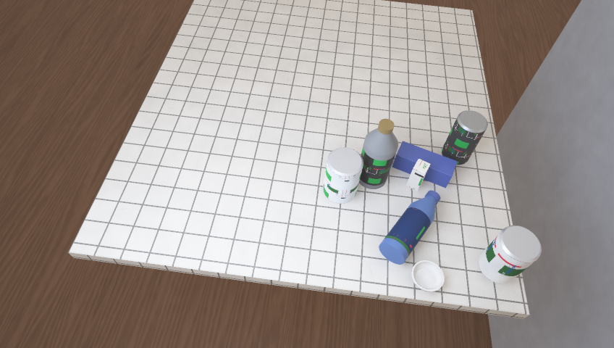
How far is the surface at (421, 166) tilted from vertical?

around 89°

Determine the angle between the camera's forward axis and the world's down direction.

around 36°

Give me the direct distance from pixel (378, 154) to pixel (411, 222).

around 5.9 in

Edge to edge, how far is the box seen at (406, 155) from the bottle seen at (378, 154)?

around 0.9 in

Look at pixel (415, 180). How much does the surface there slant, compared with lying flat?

around 90°

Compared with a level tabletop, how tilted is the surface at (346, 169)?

around 0°

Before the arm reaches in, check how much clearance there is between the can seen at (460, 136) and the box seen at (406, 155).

around 1.0 in

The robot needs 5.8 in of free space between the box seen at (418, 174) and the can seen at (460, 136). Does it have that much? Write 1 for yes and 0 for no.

0

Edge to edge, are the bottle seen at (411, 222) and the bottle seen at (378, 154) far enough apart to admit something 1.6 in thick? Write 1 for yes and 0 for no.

1

